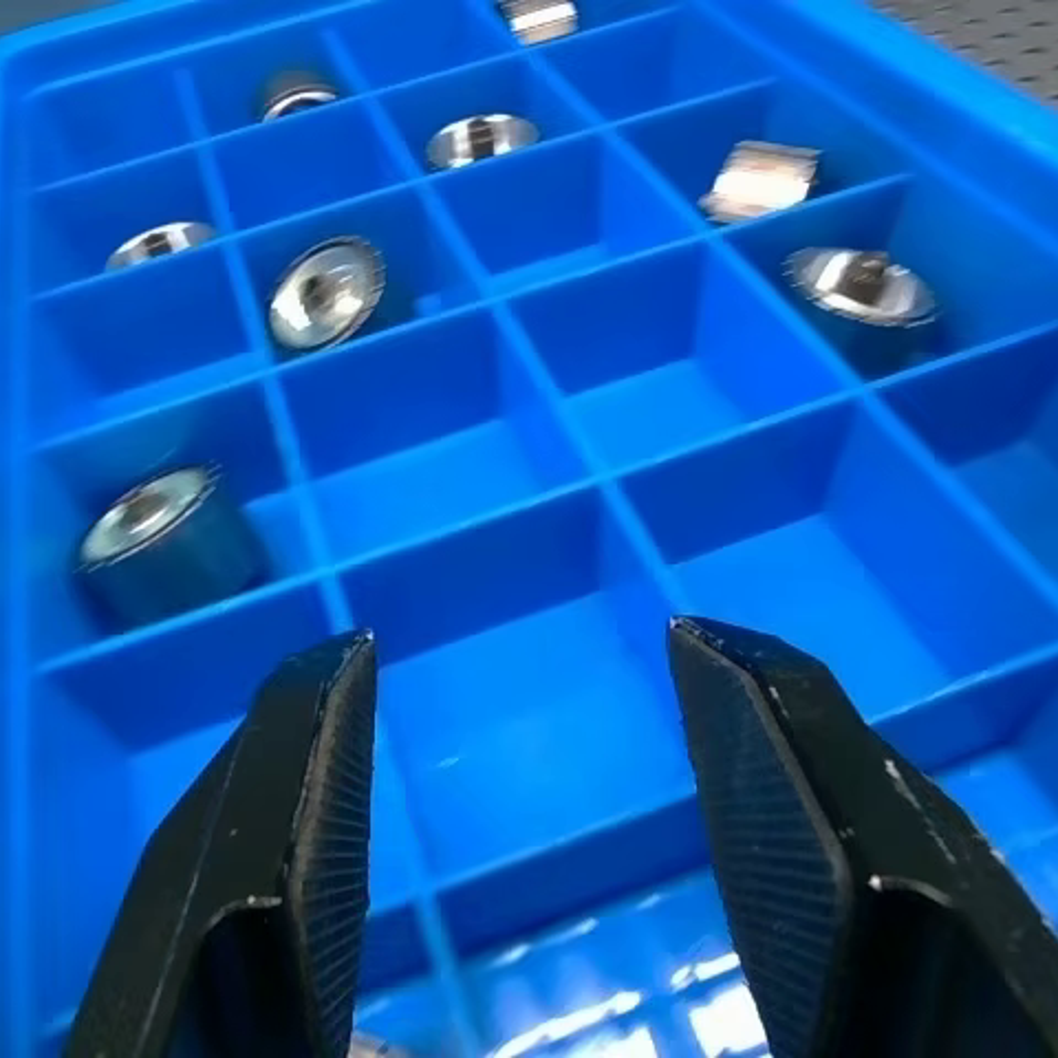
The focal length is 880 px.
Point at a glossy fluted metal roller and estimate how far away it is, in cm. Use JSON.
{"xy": [477, 137], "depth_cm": 25.0}
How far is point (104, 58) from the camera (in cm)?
28.3
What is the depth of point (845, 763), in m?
0.072
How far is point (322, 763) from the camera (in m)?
0.076
